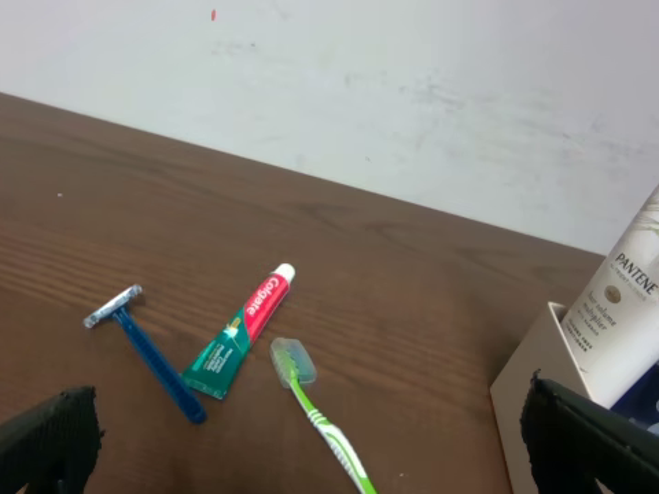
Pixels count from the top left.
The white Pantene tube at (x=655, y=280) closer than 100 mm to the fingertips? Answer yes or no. no
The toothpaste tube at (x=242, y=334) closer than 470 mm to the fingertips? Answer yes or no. yes
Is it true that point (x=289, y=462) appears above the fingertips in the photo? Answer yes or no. no
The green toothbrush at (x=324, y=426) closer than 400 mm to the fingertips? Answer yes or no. yes
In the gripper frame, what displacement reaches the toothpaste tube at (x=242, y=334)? 43 mm to the left, 125 mm down, 191 mm forward
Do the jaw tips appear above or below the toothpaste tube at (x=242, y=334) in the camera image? below
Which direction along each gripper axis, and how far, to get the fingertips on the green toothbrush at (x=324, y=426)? 14 mm to the right, 152 mm down, 132 mm forward
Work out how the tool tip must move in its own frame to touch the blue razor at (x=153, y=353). 100 mm to the left, 123 mm down, 166 mm forward
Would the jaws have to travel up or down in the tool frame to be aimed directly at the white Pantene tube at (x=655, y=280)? down
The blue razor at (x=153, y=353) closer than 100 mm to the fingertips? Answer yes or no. no
